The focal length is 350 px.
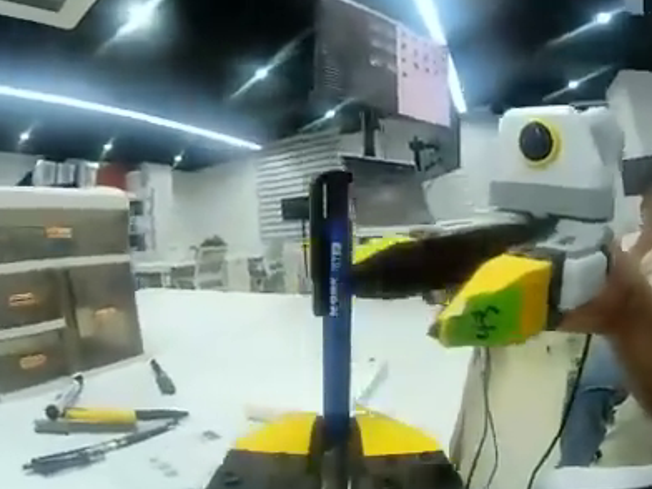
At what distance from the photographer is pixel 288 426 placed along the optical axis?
0.098 metres

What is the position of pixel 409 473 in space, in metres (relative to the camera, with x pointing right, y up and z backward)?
(0.019, -0.053, -0.067)

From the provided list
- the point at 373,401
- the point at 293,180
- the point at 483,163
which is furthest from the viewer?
the point at 293,180

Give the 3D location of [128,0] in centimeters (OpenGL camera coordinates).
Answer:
(-153.4, 187.2, -189.5)

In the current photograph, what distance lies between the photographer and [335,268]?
0.093 metres

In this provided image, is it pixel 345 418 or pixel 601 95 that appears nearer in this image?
pixel 345 418

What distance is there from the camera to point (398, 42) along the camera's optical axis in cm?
97.0

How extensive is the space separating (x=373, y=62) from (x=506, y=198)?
0.885m

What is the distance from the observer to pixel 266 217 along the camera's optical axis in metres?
5.388

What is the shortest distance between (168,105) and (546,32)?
432.8 cm

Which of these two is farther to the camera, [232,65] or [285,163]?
[285,163]

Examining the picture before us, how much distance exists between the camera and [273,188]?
5374 millimetres

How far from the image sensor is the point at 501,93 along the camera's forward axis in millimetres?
3835

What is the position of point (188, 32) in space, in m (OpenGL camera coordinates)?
(-1.227, 1.872, -2.524)

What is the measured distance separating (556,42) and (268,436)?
397.6 centimetres

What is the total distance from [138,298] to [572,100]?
510.6 cm

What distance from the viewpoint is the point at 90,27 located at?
2034 millimetres

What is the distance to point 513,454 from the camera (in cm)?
106.2

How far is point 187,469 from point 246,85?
4.108 metres

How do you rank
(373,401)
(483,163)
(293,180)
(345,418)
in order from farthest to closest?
(293,180) → (483,163) → (373,401) → (345,418)

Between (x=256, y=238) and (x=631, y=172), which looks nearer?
(x=631, y=172)

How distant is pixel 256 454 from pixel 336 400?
0.031 metres

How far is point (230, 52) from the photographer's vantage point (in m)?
2.979
